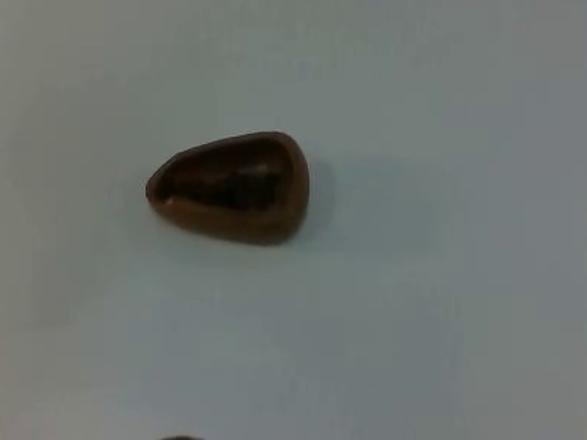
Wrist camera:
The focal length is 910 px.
From the surface at (511,192) to the surface at (538,271) it is 5.8 cm.
The depth of the surface at (243,431) is 43.9 cm.
From the viewpoint of this photo, the surface at (54,119) is 59.4 cm away.
Seen from the camera, the surface at (454,32) lies at a depth of 63.8 cm.
